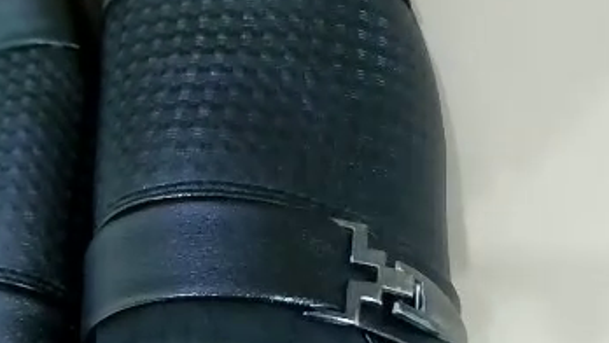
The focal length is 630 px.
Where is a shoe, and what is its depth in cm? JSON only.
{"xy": [273, 326], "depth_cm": 10.7}
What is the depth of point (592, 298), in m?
0.200
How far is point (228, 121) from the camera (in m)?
0.131
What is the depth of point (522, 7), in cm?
18.5
